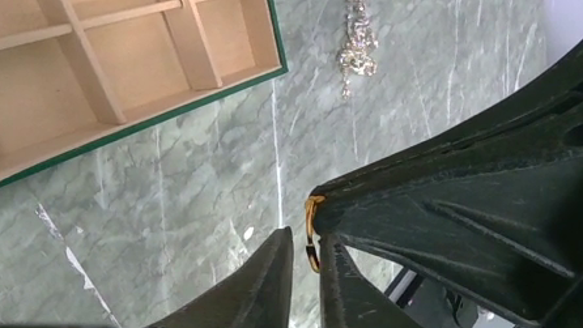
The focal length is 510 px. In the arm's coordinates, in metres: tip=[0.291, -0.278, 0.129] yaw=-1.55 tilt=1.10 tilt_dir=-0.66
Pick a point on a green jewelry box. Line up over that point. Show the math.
Green jewelry box: at (84, 13)
Where the gripper would land: (106, 199)
Gap right in the image ≈ -0.010 m
Gap up in the image ≈ 0.076 m
Image right, in the arm's axes = (cos(yaw), sin(yaw)) = (cos(-1.55), sin(-1.55)) = (0.021, -1.000)
Image up, in the arm's axes = (-sin(yaw), cos(yaw)) = (1.000, 0.021)
Move = gap right × image right + gap up × image up = -0.010 × (0.021, -1.000) + 0.076 × (1.000, 0.021) = (0.076, 0.012) m
New position = tip + move = (0.291, -0.278) + (0.076, 0.012) = (0.367, -0.266) m
Length of the move = √(0.076² + 0.012²) = 0.077 m
Lined up before moving (within 0.02 m)? 0.077 ≥ 0.02, so no
